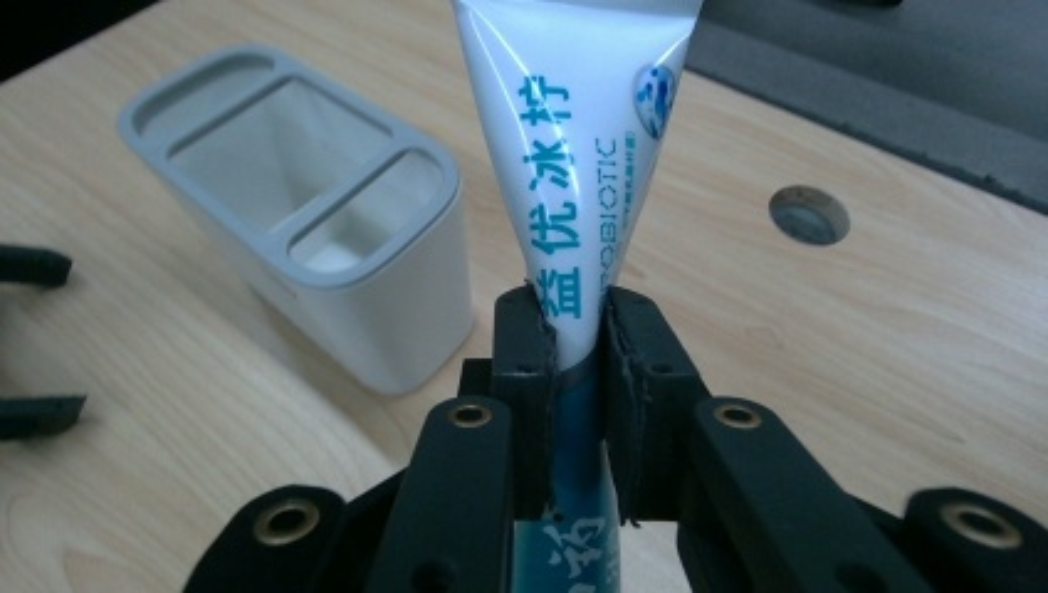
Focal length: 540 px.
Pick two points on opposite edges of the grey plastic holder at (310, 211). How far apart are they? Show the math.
Actual size ≈ 17.5 cm
Opposite edges: (181, 72), (470, 323)
Apparent size = √((470 − 181)² + (323 − 72)²) = 383 px
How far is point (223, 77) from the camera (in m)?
0.252
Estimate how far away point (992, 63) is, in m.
1.349
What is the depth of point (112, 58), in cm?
42.9
